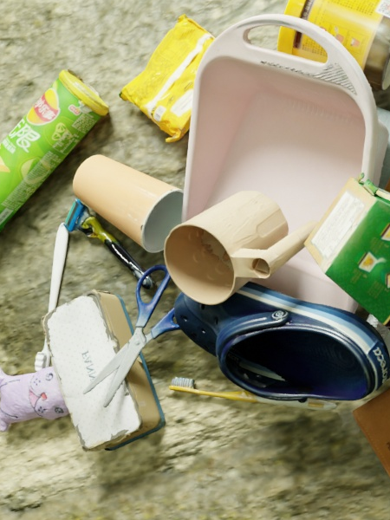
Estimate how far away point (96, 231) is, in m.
0.92
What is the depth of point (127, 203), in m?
0.87
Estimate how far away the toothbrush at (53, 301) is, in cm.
95.0
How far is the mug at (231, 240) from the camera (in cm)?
77.3
